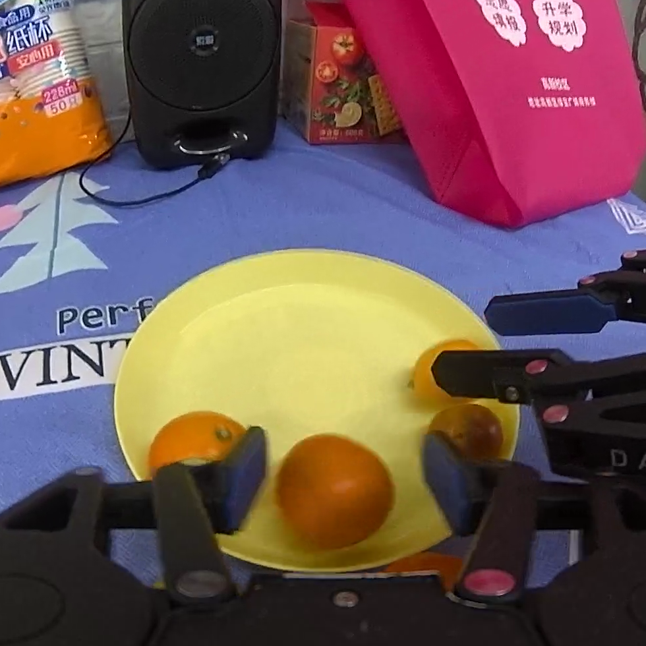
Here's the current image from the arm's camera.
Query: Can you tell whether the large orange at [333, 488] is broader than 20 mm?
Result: yes
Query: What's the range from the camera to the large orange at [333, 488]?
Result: about 155 mm
